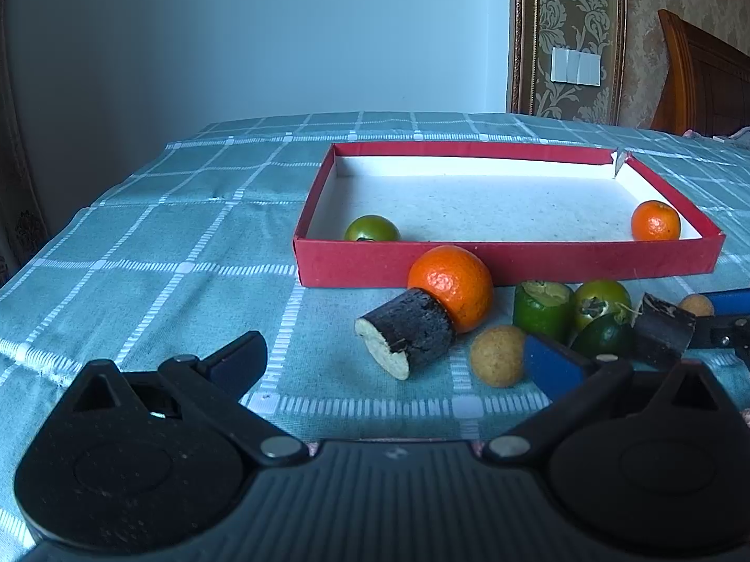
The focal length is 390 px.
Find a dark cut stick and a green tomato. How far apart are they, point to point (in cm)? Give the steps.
Dark cut stick: pixel (408, 332), depth ≈ 15.9 cm
Green tomato: pixel (368, 228), depth ≈ 23.1 cm
Offset across the image ≈ 5.0 cm
Depth offset = 23.1 − 15.9 = 7.2 cm
Distance = √(offset across the image² + depth offset²) = √(5.0² + 7.2²) = 8.8 cm
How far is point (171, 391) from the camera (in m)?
0.077
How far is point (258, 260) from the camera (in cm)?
26.0
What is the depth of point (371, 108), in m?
0.872
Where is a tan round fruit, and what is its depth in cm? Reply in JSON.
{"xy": [499, 348], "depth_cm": 16.0}
